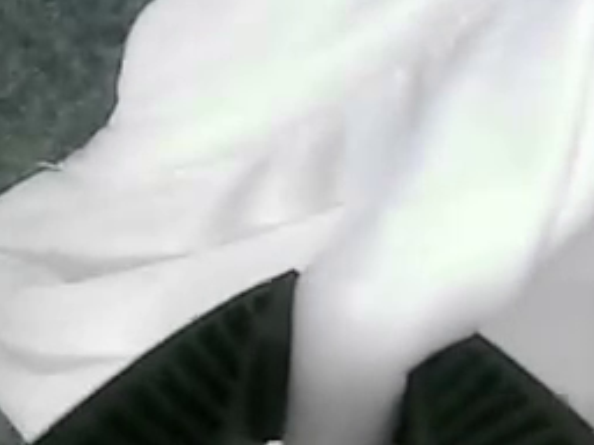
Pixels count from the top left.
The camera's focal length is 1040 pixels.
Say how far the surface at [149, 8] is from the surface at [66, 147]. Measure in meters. 0.028 meters
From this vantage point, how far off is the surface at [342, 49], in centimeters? 16.7 centimeters
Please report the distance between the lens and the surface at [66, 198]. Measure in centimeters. 18.2 centimeters
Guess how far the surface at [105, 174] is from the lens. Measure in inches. 7.1 inches
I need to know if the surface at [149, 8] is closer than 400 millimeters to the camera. yes
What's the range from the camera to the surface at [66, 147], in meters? 0.184 meters
